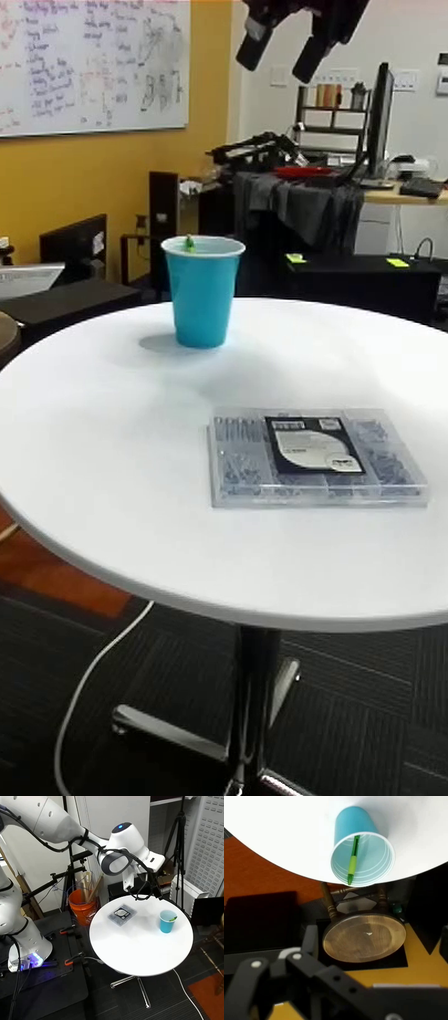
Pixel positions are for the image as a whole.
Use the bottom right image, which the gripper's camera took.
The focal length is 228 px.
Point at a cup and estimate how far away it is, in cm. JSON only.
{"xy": [352, 821], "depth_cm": 33.2}
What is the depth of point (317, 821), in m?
0.403
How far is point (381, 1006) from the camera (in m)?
0.074
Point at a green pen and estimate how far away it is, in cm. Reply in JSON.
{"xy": [353, 859], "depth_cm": 36.0}
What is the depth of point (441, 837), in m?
0.447
